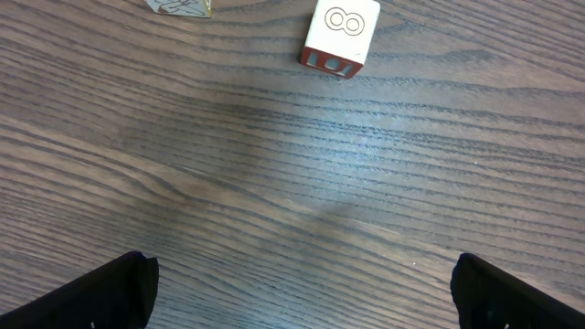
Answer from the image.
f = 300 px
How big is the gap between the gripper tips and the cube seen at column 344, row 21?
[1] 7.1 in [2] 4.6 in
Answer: [2] 4.6 in
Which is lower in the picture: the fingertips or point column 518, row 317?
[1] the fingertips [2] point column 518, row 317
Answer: [2] point column 518, row 317
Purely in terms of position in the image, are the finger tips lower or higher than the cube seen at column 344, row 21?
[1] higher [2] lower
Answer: [2] lower
